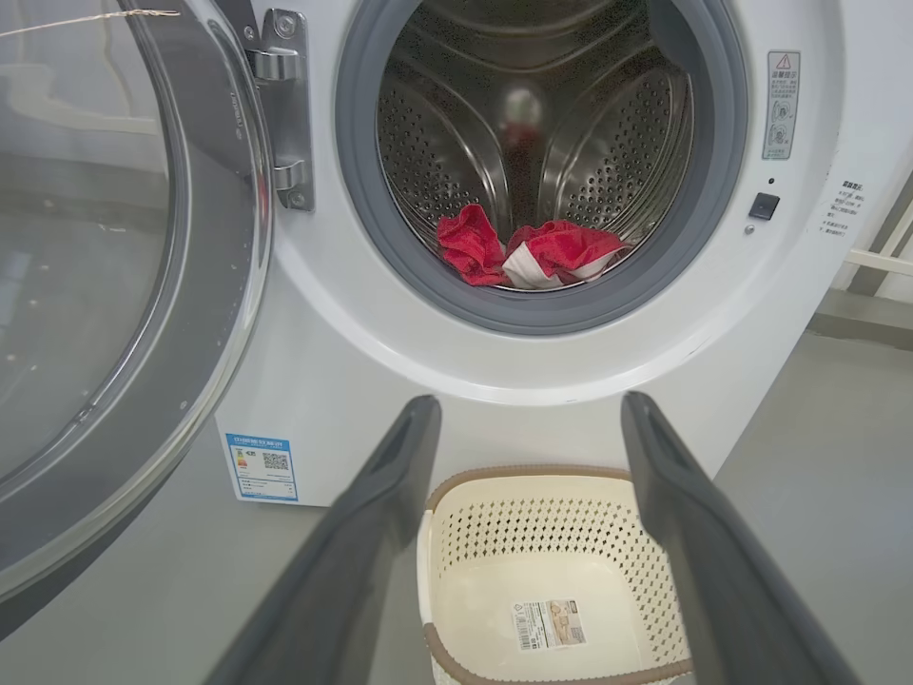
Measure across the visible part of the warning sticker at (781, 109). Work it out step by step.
Real span ≈ 7.9 cm
Edges: (779, 159), (784, 50)
Span in the image = √((784 - 779)² + (159 - 50)²) = 109 px
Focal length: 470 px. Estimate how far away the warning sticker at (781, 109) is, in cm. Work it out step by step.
Distance = focal length × real span / span in the image = 470 × 7.9 / 109 = 34.1 cm
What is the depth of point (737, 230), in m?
0.415
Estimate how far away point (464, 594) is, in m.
0.529
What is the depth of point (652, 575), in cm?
52.6
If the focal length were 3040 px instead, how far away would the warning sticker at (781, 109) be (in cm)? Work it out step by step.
Distance = focal length × real span / span in the image = 3040 × 7.9 / 109 = 220.3 cm
